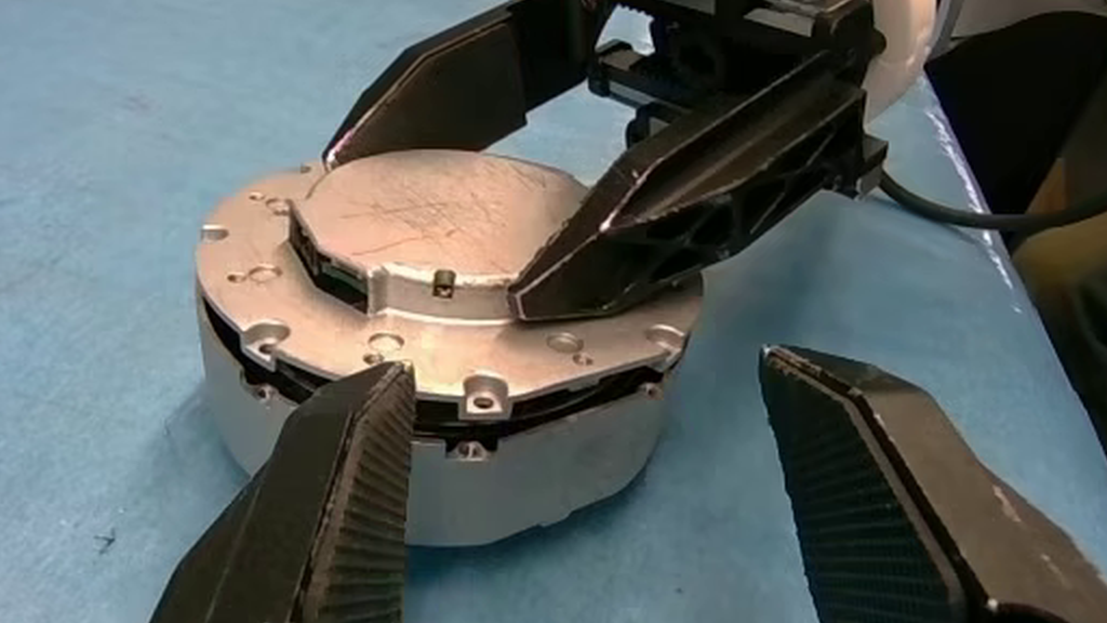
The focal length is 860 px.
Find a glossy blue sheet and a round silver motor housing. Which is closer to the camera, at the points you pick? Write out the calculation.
Glossy blue sheet: at (98, 14), depth: about 32.2 cm
Round silver motor housing: at (390, 256), depth: about 13.3 cm
Comparison: 13.3 < 32.2
Answer: round silver motor housing
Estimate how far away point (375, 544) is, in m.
0.08
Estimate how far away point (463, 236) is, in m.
0.14
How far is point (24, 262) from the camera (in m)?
0.20
